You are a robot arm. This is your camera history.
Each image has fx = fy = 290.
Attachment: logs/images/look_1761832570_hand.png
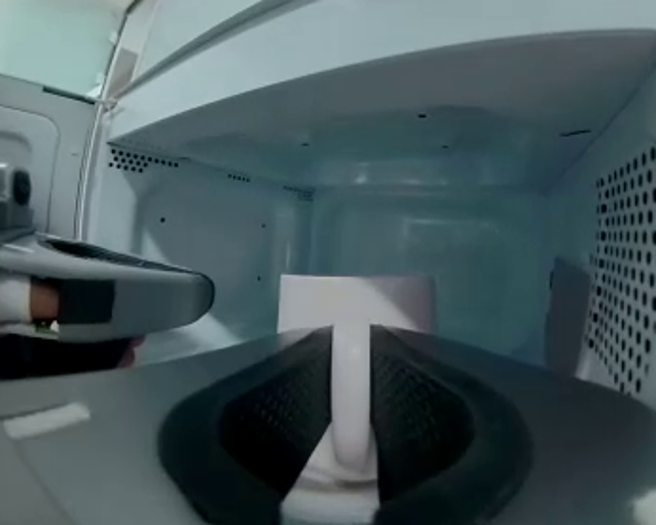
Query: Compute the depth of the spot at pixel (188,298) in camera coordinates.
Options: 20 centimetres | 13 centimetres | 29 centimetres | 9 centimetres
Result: 13 centimetres
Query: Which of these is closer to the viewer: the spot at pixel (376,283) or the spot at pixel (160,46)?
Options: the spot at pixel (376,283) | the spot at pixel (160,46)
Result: the spot at pixel (376,283)
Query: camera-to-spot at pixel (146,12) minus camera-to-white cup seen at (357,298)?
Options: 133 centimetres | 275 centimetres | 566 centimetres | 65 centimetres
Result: 133 centimetres
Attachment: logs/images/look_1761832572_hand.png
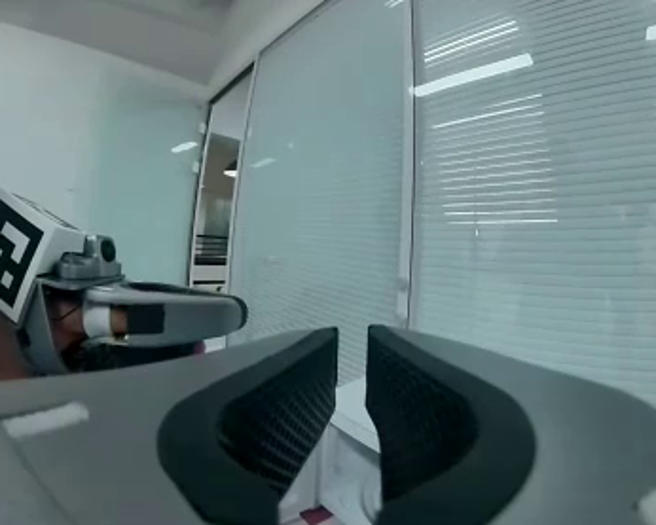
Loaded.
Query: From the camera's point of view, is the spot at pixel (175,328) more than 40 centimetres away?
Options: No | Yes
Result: No
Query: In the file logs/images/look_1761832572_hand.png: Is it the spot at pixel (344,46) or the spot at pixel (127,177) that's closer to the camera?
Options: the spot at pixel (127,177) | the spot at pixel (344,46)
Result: the spot at pixel (344,46)
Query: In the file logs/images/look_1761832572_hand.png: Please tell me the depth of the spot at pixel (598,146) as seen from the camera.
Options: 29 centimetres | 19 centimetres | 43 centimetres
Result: 43 centimetres
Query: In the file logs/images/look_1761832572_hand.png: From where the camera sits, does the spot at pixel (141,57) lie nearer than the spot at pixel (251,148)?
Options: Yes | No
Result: No
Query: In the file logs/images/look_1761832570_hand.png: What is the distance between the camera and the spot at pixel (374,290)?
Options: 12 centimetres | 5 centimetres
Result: 12 centimetres
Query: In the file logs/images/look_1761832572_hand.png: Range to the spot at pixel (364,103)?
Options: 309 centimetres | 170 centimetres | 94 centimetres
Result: 94 centimetres
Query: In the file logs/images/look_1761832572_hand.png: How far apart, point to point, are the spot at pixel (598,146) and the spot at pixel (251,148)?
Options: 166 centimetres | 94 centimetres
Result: 166 centimetres
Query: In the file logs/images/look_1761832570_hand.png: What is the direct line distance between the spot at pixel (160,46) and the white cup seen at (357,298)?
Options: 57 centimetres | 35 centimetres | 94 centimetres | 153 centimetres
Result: 153 centimetres
